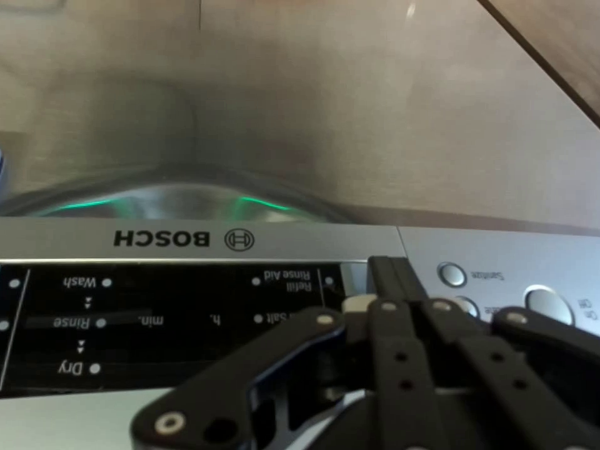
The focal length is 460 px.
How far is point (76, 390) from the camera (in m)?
0.139
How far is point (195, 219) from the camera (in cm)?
20.2
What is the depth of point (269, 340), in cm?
11.0
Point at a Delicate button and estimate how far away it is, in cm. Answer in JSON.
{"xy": [545, 302], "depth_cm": 19.7}
